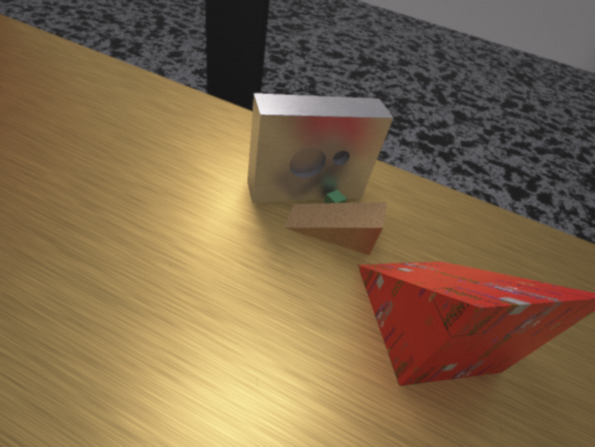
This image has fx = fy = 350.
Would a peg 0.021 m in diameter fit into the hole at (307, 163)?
Yes
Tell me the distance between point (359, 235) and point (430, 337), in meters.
0.160 m
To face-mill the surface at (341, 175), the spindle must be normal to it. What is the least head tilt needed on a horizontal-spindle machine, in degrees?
0 degrees
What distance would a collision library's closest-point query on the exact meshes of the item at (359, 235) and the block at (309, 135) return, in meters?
0.006 m
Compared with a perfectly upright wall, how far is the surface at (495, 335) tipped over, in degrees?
0 degrees
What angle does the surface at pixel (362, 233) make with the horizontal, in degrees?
90 degrees
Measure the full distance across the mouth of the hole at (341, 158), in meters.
0.022 m
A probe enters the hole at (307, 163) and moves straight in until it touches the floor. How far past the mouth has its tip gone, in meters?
0.009 m
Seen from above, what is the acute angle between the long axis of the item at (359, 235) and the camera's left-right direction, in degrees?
16 degrees
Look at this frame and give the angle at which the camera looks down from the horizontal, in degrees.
45 degrees
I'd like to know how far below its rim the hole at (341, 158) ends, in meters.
0.012 m
